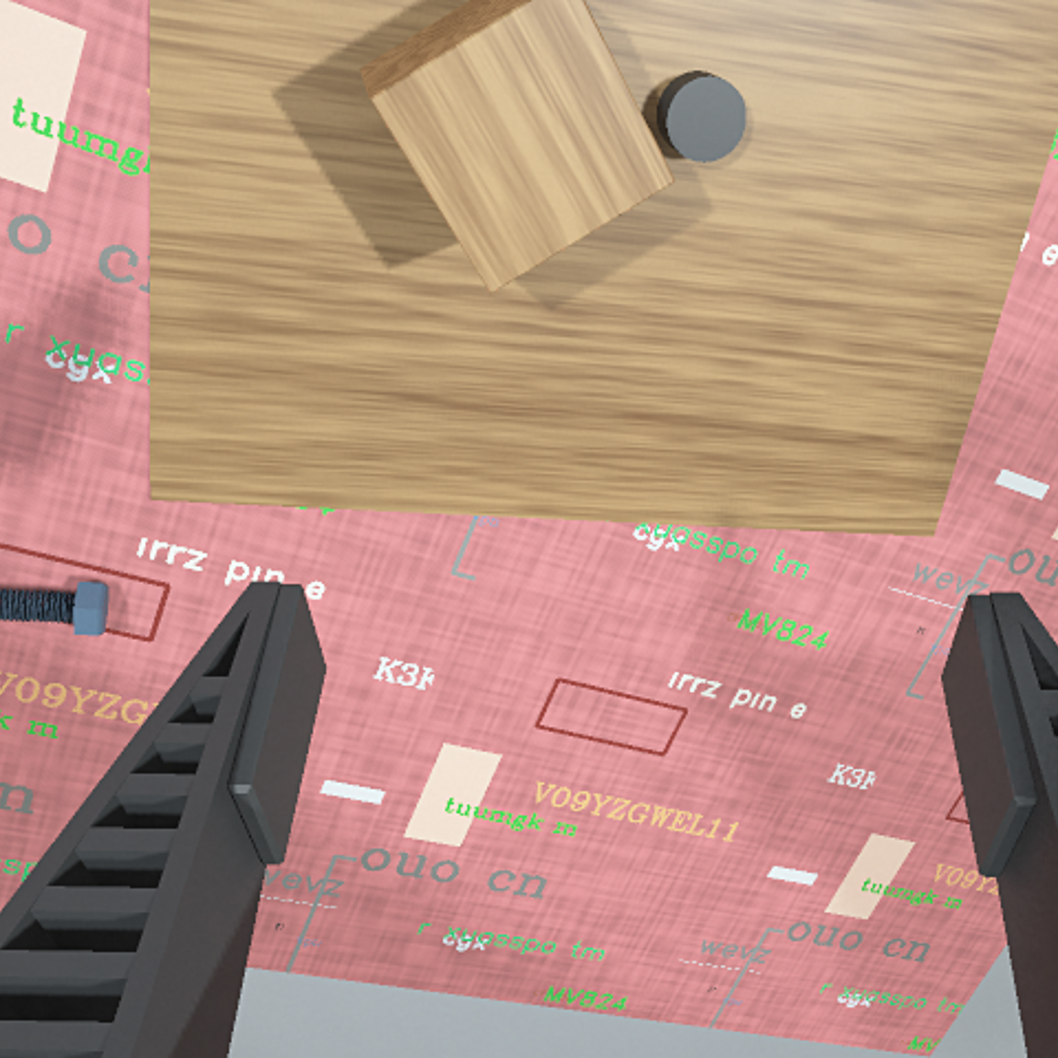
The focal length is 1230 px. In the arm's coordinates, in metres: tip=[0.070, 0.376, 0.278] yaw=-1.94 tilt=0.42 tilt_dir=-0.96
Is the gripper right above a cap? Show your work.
Cap: at (702, 115)
Spot straight below the gripper: (441, 198)
Offset right in the picture ≈ 0.075 m
Offset up in the picture ≈ 0.011 m
Picture right, in the arm's axes = (cos(yaw), sin(yaw)) = (cos(-1.94), sin(-1.94)) = (-0.361, -0.933)
Picture up, in the arm's axes = (-sin(yaw), cos(yaw)) = (0.933, -0.361)
Move = offset right × picture right + offset up × picture up = 0.075 × (-0.361, -0.933) + 0.011 × (0.933, -0.361) = (-0.017, -0.074) m
Goal = tip + move = (0.070, 0.376) + (-0.017, -0.074) = (0.053, 0.302) m
Length of the move = √((-0.017)² + (-0.074)²) = 0.076 m
Lined up (within 0.02 m)? 0.076 ≥ 0.02, so no
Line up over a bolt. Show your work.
Bolt: at (40, 607)
Spot straight below the gripper: (441, 198)
Offset right in the picture ≈ -0.119 m
Offset up in the picture ≈ -0.122 m
Picture right, in the arm's axes = (cos(yaw), sin(yaw)) = (cos(-1.94), sin(-1.94)) = (-0.361, -0.933)
Picture up, in the arm's axes = (-sin(yaw), cos(yaw)) = (0.933, -0.361)
Move = offset right × picture right + offset up × picture up = -0.119 × (-0.361, -0.933) + (-0.122) × (0.933, -0.361) = (-0.071, 0.155) m
Goal = tip + move = (0.070, 0.376) + (-0.071, 0.155) = (-0.001, 0.531) m
Length of the move = √((-0.071)² + 0.155²) = 0.170 m
Already lined up (within 0.02 m)? 0.170 ≥ 0.02, so no
